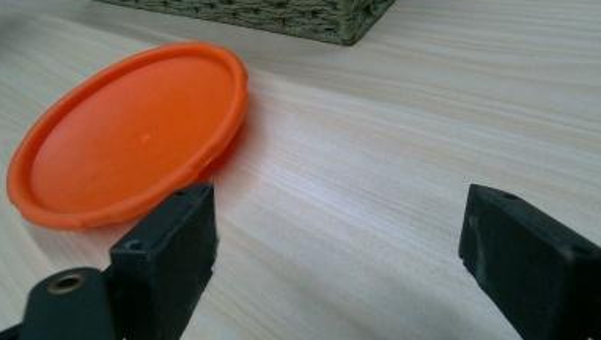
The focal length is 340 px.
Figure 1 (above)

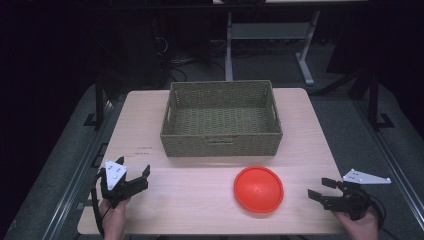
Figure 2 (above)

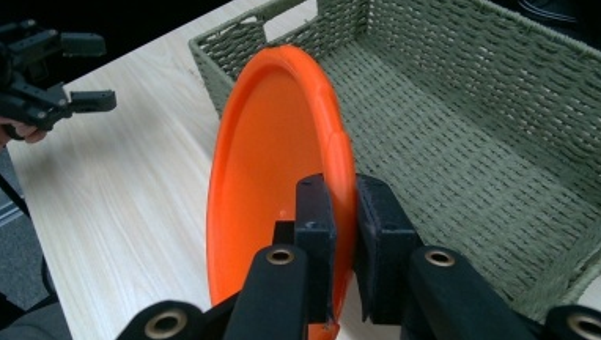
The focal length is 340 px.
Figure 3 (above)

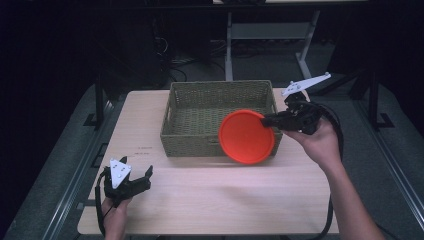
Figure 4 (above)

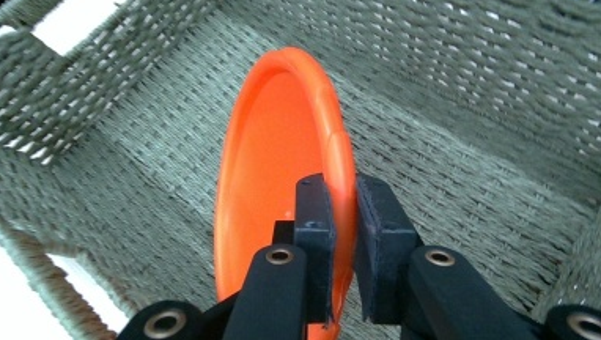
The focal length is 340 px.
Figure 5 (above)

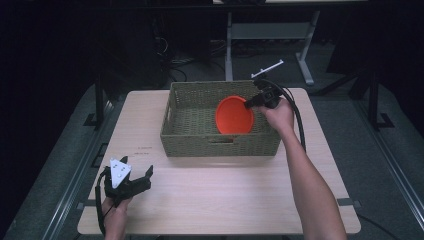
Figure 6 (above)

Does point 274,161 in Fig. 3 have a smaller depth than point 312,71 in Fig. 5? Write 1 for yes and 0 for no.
0
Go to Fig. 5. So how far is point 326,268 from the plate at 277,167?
Around 12.3 cm
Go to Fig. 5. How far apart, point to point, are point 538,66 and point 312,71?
Around 16.4 cm
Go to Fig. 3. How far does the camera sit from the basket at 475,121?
Around 40.7 cm
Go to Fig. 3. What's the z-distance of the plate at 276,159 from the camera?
Around 19.4 cm
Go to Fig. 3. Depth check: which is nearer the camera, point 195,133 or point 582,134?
Point 582,134
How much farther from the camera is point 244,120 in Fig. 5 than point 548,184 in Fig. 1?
7.4 cm
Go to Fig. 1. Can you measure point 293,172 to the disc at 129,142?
Around 11.4 cm
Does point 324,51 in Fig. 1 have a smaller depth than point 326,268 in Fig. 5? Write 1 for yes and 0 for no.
0
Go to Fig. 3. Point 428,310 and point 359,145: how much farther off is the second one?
Around 35.0 cm
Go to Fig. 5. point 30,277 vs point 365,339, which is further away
Point 365,339
